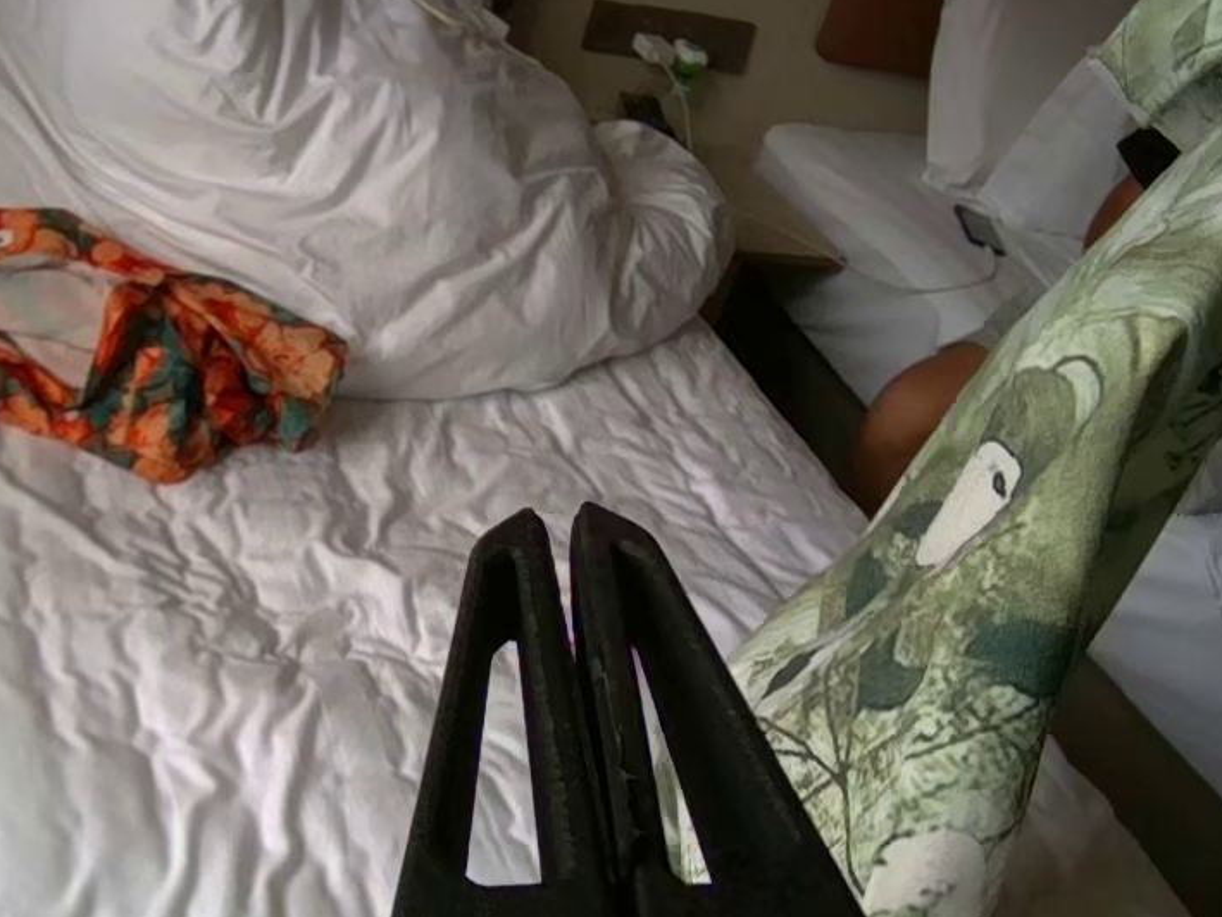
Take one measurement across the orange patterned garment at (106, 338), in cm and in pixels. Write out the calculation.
True span: about 19.2 cm
Opposite edges: (63, 439), (142, 257)
Span in the image = sqrt((142 - 63)^2 + (439 - 257)^2) = 198 px
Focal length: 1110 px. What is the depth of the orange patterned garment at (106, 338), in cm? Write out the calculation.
Depth = focal length * true span / span in the image = 1110 * 19.2 / 198 = 107.6 cm
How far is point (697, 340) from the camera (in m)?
1.445
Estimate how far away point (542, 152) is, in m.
1.204
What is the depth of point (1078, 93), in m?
1.711
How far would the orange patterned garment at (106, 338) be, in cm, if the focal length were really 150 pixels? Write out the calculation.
Depth = focal length * true span / span in the image = 150 * 19.2 / 198 = 14.5 cm
